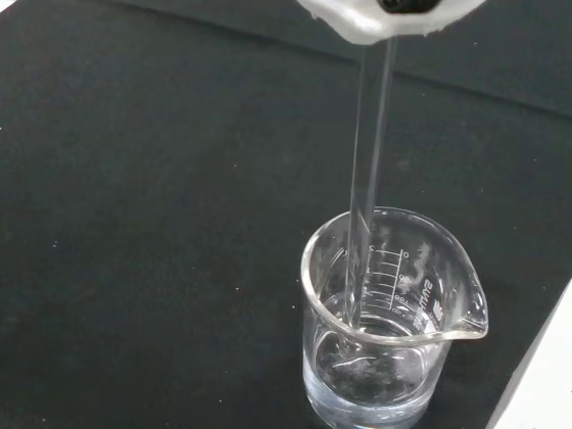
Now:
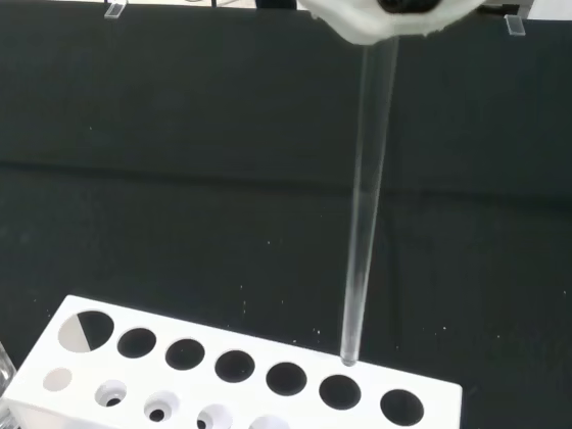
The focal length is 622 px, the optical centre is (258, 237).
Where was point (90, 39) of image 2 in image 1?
out of view
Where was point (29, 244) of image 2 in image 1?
[410, 177]
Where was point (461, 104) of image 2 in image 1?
out of view
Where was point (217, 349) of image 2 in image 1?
out of view
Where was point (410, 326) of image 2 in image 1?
out of view
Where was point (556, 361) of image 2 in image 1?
out of view
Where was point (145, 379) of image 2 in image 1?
out of view
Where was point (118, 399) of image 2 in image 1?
out of view
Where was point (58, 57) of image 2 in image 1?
out of view
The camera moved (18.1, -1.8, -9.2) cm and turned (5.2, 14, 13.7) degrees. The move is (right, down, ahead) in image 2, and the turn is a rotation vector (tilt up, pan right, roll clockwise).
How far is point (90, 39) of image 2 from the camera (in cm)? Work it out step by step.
In image 1: out of view, so can't triangulate
Depth by eye ≈ 75.8 cm
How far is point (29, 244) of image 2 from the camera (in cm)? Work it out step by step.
In image 1: (410, 177)
Lens distortion: small
Without the rotation = (410, 177) rotated by (-5.2, -14, -13.7) degrees = (245, 219)
Disparity in x = 245 − 29 = 216 px
Pixels from centre = 245 − 258 = -13 px
Depth = (focal length × move right − pixels from centre × move ahead) / disparity = (622 × 18.1 − (-13) × (-9.2)) / 216 = (11258.2 − 119.6) / 216 = 11138.6 / 216 = 51.6 cm
